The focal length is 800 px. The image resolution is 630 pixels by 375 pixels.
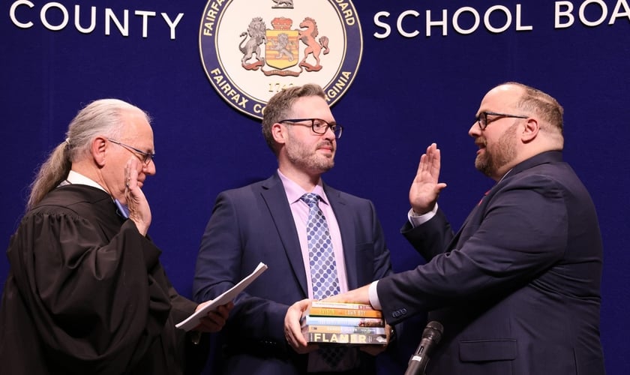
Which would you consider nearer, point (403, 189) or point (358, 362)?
point (358, 362)

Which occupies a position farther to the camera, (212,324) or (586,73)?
(586,73)

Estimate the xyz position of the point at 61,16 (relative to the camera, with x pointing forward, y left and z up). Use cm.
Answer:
(392, 123, 84)

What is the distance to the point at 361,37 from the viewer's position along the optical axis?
404 centimetres

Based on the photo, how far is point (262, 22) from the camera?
402cm

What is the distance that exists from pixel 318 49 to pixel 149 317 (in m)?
1.89

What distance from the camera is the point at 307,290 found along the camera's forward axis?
3.30 metres

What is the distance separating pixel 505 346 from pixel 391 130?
158 cm

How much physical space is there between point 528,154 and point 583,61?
1.06 meters

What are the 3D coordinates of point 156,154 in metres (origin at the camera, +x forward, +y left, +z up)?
(3.94, 0.78, 0.16)

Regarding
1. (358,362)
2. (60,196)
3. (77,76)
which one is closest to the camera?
(60,196)

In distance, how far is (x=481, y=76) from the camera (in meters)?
4.02

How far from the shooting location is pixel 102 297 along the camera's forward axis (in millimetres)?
2416

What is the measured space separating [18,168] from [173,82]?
33.3 inches

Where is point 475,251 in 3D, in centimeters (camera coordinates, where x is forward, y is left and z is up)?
(276, -55, -22)

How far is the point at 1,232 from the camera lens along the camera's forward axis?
3.77 meters

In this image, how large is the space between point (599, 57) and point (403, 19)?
980mm

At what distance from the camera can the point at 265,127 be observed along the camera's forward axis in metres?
3.76

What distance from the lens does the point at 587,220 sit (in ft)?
9.40

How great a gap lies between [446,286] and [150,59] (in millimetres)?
2006

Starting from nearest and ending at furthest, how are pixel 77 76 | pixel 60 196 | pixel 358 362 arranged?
pixel 60 196, pixel 358 362, pixel 77 76

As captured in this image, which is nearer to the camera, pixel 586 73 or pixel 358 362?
pixel 358 362

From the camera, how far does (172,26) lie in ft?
13.1
